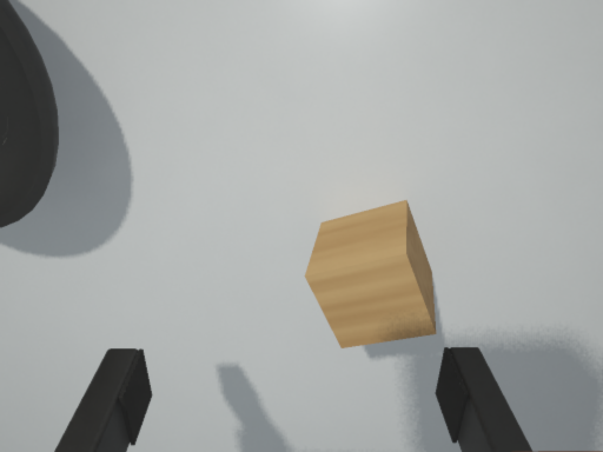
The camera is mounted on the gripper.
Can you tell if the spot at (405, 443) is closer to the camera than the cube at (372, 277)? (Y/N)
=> N
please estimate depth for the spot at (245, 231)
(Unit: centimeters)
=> It's about 13.1 cm away.
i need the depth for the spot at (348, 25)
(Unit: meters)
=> The camera is 0.097 m from the spot at (348, 25).
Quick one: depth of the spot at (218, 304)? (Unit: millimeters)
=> 149 mm.
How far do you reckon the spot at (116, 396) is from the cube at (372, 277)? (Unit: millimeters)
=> My estimate is 62 mm.
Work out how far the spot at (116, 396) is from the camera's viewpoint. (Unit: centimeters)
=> Looks like 9.8 cm.
